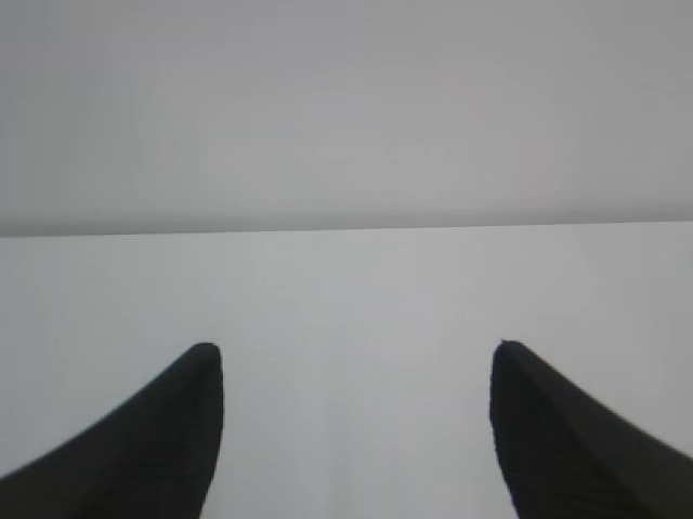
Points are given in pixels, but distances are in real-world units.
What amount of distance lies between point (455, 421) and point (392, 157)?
20.7 cm

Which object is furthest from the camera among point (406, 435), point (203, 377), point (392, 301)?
point (392, 301)

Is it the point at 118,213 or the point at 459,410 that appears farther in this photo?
the point at 118,213

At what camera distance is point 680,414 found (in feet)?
1.037

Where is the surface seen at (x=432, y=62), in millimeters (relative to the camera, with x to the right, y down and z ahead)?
(61, -127, 377)

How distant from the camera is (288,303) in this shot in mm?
389

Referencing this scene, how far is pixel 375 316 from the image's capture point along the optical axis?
0.381 m

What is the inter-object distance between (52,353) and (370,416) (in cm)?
21.3

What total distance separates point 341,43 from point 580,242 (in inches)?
10.06

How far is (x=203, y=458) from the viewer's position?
0.322 ft

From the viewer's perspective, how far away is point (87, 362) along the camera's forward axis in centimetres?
34.6

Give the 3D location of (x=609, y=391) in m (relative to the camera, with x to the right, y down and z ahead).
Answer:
(0.161, 0.092, 0.330)

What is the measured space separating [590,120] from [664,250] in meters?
0.126

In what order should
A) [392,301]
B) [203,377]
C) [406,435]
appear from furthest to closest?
[392,301]
[406,435]
[203,377]

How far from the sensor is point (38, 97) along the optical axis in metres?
0.379

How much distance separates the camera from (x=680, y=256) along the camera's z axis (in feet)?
1.418

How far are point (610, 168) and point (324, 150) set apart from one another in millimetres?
238

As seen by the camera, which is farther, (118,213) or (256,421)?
(118,213)

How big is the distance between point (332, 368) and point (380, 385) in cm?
3.3

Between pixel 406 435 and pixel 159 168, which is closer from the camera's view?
pixel 406 435

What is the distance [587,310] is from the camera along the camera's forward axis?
38.5cm

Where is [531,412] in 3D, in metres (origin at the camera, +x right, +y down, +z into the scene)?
(0.032, 0.030, 0.094)

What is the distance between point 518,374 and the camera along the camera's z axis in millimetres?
100
